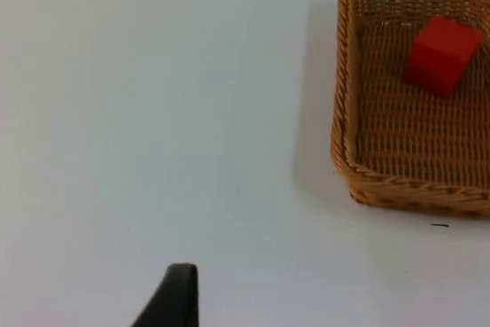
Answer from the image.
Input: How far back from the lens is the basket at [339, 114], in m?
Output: The camera sees the basket at [339, 114] at a depth of 0.444 meters.
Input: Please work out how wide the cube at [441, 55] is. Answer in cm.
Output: Width-wise, the cube at [441, 55] comes in at 4.9 centimeters.
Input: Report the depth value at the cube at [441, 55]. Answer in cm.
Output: The camera is separated from the cube at [441, 55] by 48.8 centimeters.
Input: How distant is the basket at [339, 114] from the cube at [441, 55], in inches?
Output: From the cube at [441, 55] to the basket at [339, 114] it is 4.8 inches.
